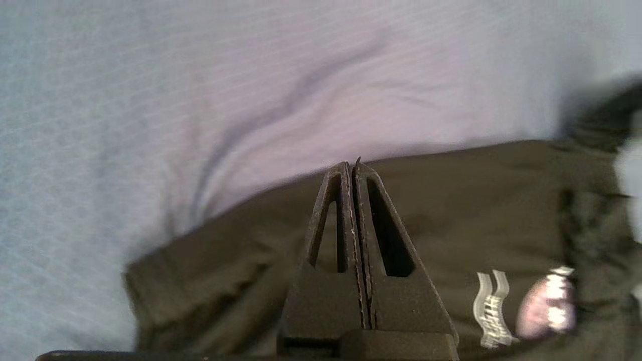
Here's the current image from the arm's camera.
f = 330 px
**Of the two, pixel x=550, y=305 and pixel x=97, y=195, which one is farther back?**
Probably pixel x=550, y=305.

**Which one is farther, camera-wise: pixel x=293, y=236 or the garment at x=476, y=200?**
That's the garment at x=476, y=200.

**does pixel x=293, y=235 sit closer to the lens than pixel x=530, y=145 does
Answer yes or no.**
Yes

